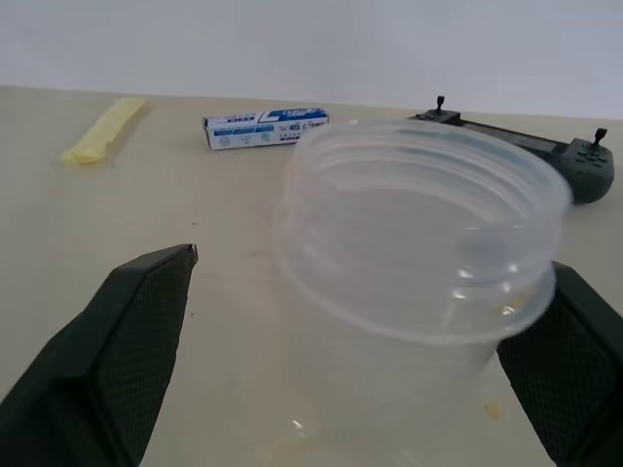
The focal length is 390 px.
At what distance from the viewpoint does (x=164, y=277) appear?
0.258 ft

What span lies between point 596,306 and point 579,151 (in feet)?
1.34

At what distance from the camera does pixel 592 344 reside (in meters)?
0.06

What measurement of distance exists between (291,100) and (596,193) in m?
0.45

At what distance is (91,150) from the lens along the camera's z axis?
0.46m

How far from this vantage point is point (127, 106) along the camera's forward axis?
0.60 metres

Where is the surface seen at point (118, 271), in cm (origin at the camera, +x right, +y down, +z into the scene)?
(-3.6, 0.8, 7.4)

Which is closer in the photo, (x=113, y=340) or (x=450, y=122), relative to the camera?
(x=113, y=340)

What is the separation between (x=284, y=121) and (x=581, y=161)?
325mm

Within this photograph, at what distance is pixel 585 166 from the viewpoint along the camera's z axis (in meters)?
0.38

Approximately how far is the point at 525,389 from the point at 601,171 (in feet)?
1.27

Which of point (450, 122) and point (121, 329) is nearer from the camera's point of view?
point (121, 329)

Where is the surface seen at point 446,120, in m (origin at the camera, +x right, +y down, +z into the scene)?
(0.154, -0.122, 0.422)

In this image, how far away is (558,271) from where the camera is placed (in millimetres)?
77

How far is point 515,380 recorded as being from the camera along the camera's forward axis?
84 millimetres

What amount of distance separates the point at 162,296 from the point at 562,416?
0.259 feet

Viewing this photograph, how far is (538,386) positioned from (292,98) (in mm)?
631

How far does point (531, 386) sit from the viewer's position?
0.08 m

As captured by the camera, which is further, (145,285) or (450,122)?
(450,122)

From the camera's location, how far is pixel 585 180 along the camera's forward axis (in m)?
0.38

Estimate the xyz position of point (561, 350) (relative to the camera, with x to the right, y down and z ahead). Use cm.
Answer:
(4.7, 2.2, 7.0)
